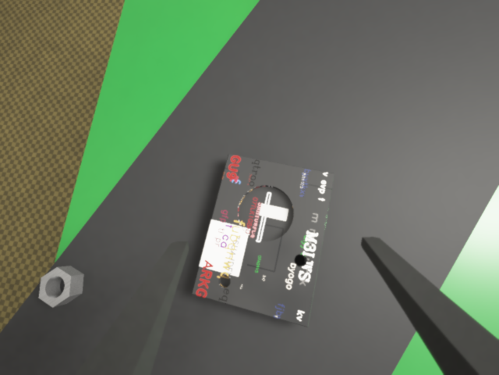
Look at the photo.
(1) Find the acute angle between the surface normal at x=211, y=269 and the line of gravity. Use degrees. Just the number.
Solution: 0
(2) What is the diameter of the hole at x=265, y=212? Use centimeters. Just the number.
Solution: 4.2
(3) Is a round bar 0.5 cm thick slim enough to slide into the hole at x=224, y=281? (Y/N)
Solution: Y.
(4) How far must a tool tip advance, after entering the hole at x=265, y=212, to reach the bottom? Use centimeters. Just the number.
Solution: 0.4
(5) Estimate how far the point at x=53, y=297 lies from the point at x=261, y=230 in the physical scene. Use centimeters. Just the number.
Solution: 17.0
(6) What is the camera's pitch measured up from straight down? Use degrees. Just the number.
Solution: 14
